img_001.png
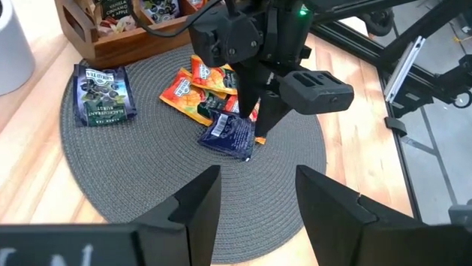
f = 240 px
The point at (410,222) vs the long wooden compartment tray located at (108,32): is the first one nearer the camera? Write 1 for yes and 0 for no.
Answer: 1
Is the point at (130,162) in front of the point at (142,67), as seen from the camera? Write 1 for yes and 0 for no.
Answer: 1
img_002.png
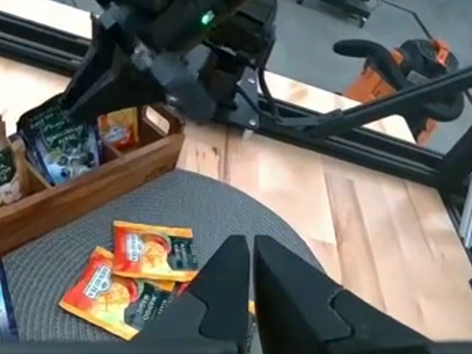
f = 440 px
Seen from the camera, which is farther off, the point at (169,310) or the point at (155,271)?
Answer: point at (155,271)
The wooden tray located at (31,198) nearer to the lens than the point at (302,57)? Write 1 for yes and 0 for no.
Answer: 1
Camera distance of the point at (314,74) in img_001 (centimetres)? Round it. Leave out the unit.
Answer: 19
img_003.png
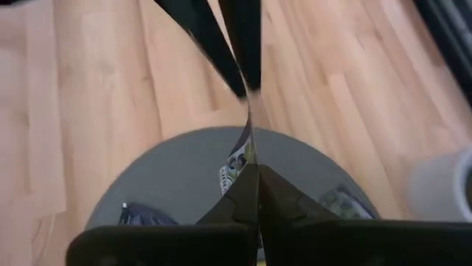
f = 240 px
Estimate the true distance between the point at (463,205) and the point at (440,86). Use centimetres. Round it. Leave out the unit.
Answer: 17
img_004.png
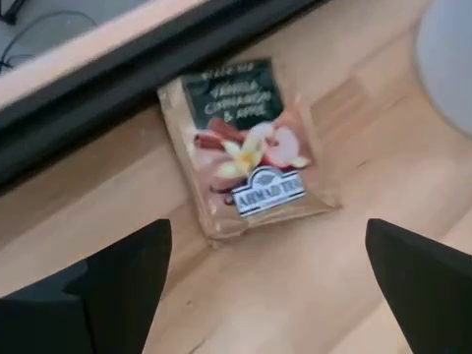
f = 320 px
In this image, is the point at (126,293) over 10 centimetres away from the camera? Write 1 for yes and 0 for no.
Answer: 0
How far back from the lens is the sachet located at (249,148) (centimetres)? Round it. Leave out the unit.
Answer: 14
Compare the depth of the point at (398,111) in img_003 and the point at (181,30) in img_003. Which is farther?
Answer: point at (181,30) in img_003
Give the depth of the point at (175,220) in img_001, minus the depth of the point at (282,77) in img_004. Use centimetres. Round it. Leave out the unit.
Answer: -9
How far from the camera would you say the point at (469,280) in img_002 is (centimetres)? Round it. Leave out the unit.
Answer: 54
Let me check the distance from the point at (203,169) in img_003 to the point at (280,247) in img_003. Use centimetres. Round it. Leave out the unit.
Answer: 23
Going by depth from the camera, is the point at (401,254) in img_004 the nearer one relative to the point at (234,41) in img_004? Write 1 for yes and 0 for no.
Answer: 1
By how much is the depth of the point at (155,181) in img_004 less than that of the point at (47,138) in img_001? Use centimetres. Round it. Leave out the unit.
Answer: 12
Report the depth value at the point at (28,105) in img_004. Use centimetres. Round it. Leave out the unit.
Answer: 11
